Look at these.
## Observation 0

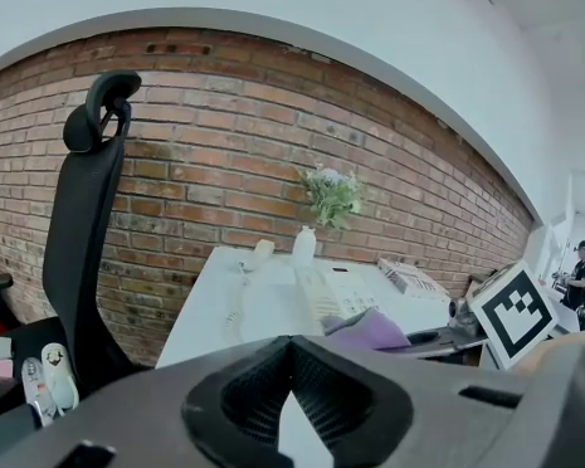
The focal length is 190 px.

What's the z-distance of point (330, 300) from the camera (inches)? 12.3 inches
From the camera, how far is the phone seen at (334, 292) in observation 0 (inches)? 13.2 inches
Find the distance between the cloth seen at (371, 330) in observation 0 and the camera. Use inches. 7.2 inches
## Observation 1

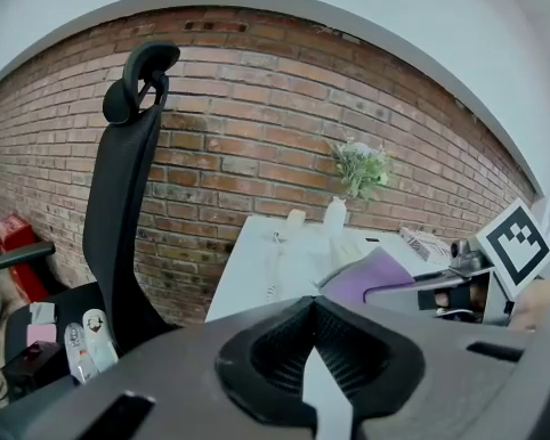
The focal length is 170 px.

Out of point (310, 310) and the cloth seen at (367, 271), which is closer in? Point (310, 310)
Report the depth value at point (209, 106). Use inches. 18.9 inches
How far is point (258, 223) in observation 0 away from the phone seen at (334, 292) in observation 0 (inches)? 14.2 inches
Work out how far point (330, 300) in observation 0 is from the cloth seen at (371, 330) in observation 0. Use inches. 5.2 inches
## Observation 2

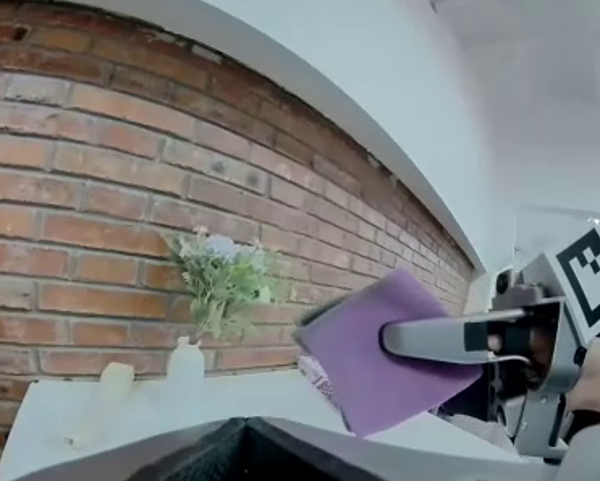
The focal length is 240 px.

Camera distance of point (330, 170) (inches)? 28.5 inches
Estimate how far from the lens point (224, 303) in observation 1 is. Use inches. 9.4 inches
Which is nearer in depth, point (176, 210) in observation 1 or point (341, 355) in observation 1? Point (341, 355) in observation 1
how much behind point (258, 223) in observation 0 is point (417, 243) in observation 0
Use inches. 7.4 inches
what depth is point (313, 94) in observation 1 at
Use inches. 18.3 inches
